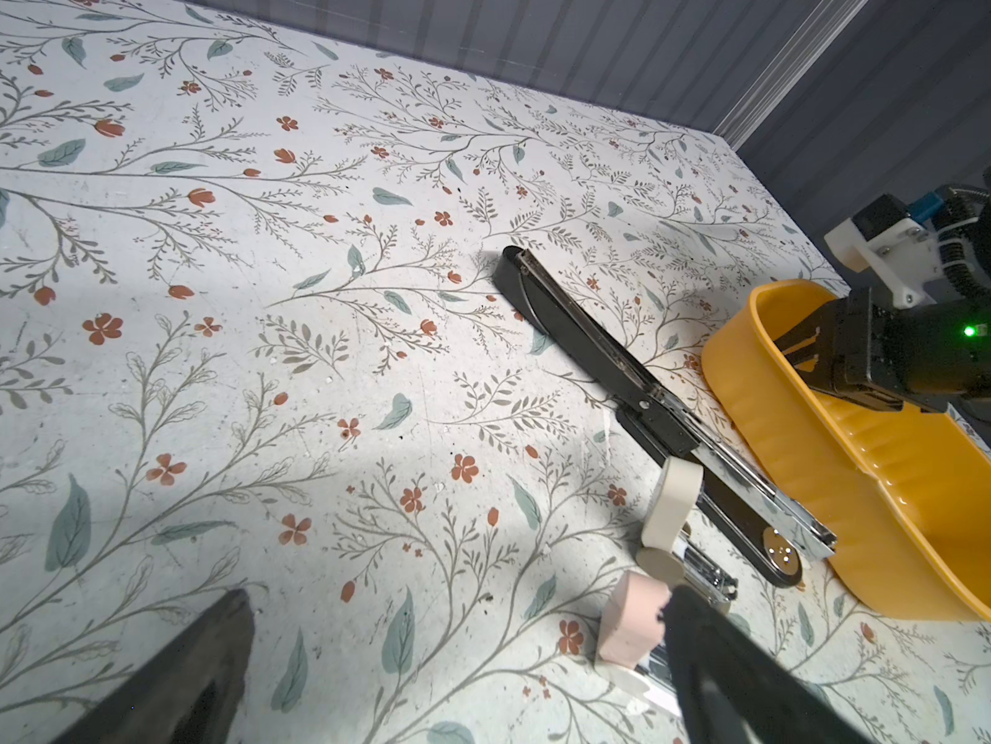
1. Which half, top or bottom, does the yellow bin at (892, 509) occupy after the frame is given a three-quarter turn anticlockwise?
Bottom
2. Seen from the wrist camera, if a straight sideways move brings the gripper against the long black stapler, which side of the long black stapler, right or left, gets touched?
Left
